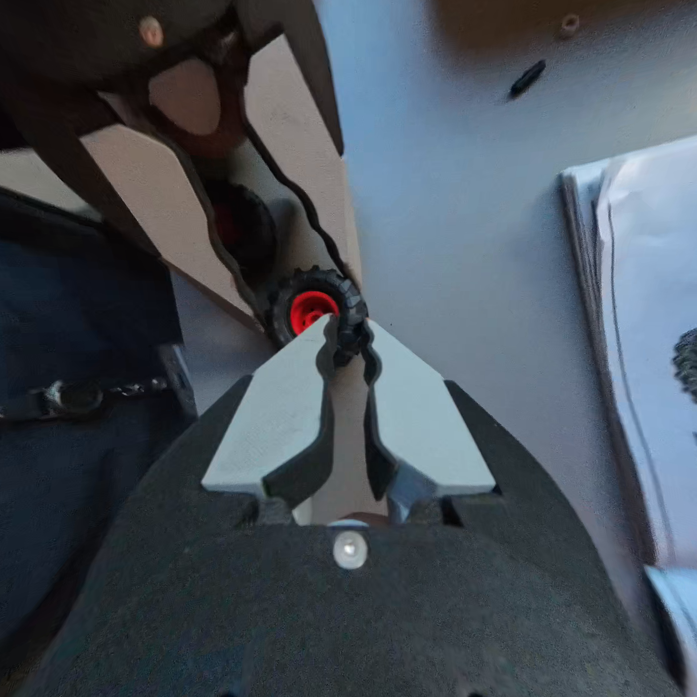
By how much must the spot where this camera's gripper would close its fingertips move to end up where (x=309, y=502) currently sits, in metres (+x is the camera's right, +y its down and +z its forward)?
(-0.023, 0.109, 0.027)

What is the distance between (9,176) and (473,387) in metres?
1.879

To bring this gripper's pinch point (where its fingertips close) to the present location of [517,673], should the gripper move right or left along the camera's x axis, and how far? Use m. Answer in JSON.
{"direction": "right", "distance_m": 0.022}

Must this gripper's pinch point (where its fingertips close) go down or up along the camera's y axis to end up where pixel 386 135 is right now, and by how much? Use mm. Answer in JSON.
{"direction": "up", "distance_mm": 106}

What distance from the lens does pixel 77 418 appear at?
0.201m

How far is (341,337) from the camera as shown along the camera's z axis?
14.5 cm

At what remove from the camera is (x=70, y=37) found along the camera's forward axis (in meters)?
0.081

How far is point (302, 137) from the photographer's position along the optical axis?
11.3cm

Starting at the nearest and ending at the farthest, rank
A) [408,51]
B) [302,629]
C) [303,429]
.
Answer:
[302,629] → [303,429] → [408,51]

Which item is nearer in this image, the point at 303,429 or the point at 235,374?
the point at 303,429

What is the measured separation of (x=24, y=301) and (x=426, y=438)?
28.8 cm

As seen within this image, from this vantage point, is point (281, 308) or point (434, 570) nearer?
point (434, 570)

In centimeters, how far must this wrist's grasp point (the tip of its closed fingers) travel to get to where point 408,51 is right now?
15.3

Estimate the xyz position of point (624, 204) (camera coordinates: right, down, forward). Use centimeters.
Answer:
(12.4, -6.5, 13.1)

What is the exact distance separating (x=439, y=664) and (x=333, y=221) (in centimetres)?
13.7

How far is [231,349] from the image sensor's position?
0.190m

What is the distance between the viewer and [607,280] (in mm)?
135

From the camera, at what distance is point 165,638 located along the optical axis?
1.59 inches

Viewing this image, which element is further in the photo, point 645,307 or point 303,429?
point 645,307

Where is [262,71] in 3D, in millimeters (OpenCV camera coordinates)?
(-29, -95, 100)

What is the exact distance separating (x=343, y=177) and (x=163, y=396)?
9.18 inches

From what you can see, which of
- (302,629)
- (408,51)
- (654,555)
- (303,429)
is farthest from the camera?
(408,51)

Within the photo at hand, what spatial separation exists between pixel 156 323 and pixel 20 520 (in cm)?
16.5

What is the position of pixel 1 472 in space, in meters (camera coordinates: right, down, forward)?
(-0.202, 0.072, 0.170)

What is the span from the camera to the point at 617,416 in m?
0.142

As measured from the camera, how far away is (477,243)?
0.158 m

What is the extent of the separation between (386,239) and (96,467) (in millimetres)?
249
